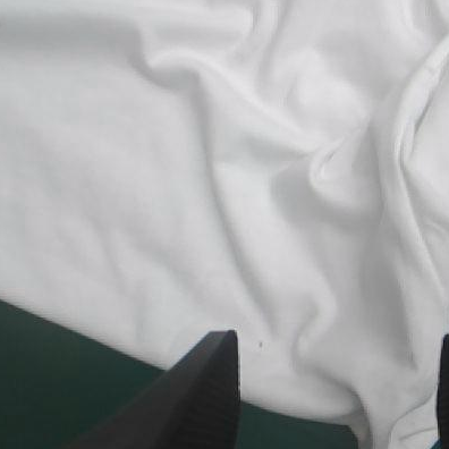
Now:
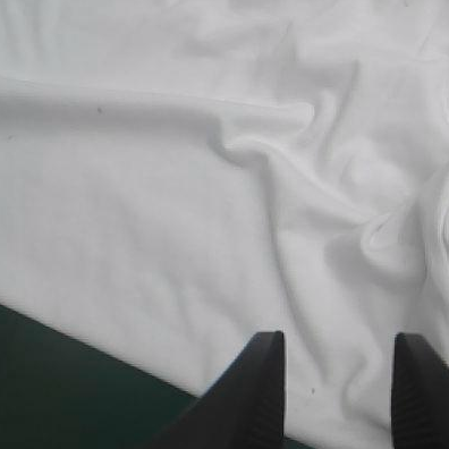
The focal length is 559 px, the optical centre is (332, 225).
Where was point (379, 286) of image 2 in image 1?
[331, 223]
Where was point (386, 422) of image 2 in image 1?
[340, 376]
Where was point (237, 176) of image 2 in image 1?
[164, 100]
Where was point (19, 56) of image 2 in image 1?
out of view
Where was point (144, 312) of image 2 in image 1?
[65, 261]
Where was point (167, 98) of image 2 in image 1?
[75, 7]
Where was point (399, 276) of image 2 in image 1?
[353, 210]
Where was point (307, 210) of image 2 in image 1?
[247, 138]
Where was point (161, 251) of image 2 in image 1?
[80, 190]
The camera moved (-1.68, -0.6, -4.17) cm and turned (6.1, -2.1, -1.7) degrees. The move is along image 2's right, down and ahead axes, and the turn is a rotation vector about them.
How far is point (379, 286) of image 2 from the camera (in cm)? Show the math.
In image 1: (331, 223)
Lens distortion: small
Without the rotation = (331, 223) rotated by (-6.1, 2.1, 1.7) degrees = (351, 283)
Disparity in x = 351 - 379 = -28 px
Pixels from centre = 351 - 332 = 19 px
Depth = (focal length × move right - pixels from centre × move ahead) / disparity = (559 × (-1.68) - 19 × (-4.17)) / (-28) = (-939.12 - (-79.23)) / (-28) = -859.89 / (-28) = 30.7 cm
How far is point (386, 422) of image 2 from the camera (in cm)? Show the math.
In image 1: (340, 376)
Lens distortion: small
Without the rotation = (340, 376) rotated by (-6.1, 2.1, 1.7) degrees = (356, 443)
Disparity in x = 356 - 386 = -30 px
Pixels from centre = 356 - 332 = 24 px
Depth = (focal length × move right - pixels from centre × move ahead) / disparity = (559 × (-1.68) - 24 × (-4.17)) / (-30) = (-939.12 - (-100.08)) / (-30) = -839.04 / (-30) = 28.0 cm
